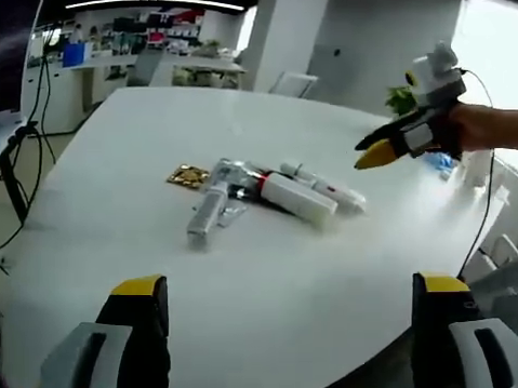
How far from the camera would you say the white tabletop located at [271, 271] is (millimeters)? 259 millimeters
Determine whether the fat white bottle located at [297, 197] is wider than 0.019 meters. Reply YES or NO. YES
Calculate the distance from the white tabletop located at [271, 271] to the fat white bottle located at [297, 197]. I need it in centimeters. 12.6 centimeters
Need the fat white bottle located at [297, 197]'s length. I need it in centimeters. 12.0 centimeters
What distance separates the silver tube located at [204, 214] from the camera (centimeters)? 27.2 centimeters
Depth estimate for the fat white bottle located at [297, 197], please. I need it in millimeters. 346 millimeters
